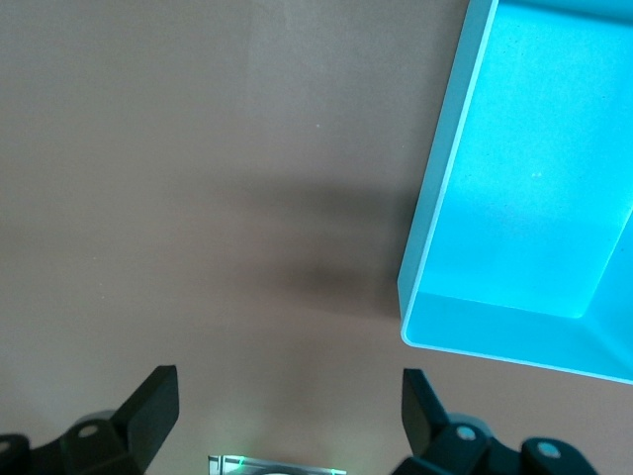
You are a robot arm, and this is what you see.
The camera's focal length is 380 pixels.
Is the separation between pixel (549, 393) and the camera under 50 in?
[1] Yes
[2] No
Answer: 1
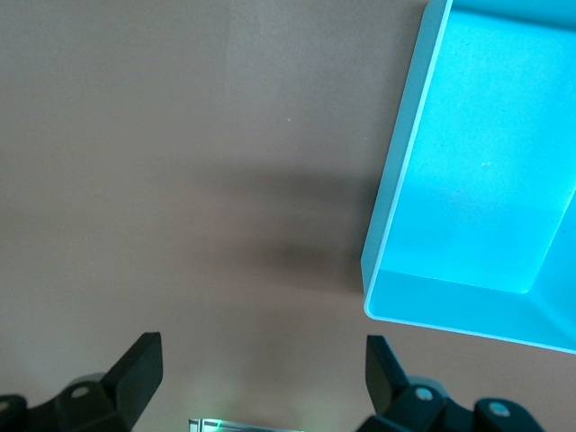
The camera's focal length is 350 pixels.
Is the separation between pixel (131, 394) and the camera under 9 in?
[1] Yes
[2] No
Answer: 1
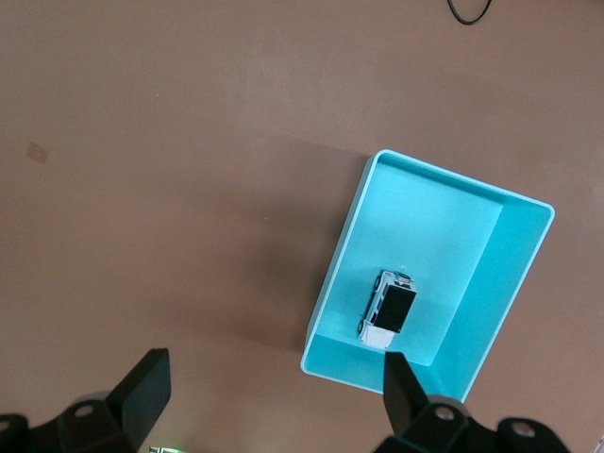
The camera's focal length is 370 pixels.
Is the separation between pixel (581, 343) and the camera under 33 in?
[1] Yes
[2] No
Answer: 1
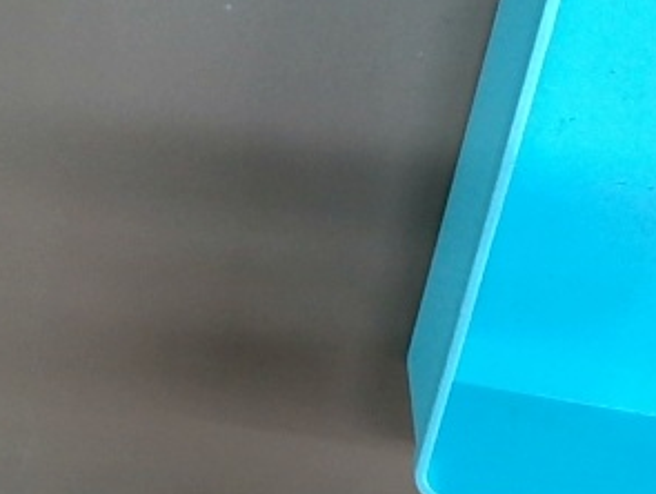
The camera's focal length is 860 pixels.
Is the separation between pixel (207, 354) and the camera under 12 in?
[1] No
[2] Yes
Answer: 1
